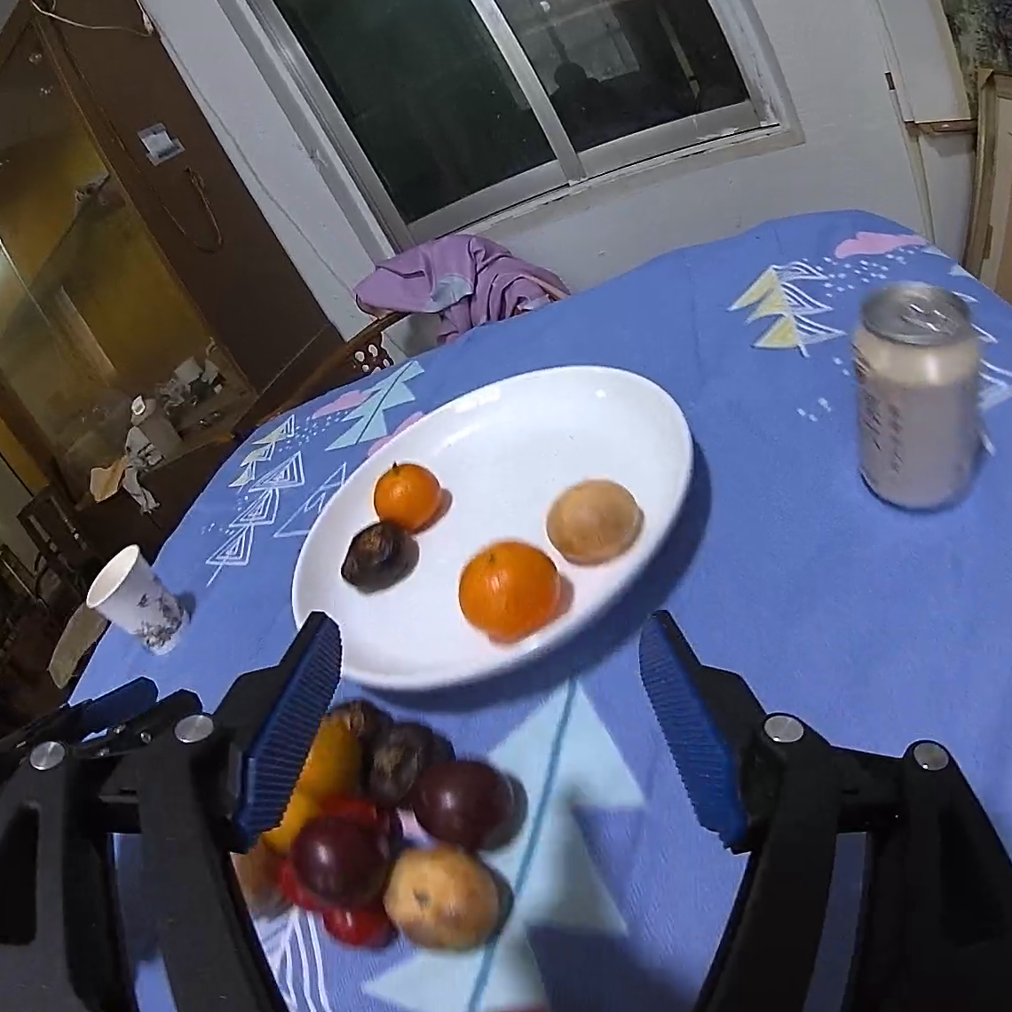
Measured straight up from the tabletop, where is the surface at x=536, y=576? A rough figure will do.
Its height is 4 centimeters.
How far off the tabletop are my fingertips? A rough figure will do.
I'd estimate 11 centimeters.
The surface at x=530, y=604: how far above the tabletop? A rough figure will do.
It's 3 centimeters up.
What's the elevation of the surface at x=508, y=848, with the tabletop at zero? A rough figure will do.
It's 0 centimeters up.
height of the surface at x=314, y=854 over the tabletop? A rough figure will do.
Its height is 5 centimeters.
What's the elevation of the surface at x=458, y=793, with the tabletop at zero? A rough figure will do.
Its height is 3 centimeters.
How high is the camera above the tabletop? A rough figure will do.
It's 21 centimeters up.
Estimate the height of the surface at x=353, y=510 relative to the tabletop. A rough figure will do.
Its height is 2 centimeters.
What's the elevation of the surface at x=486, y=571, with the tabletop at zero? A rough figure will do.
Its height is 5 centimeters.
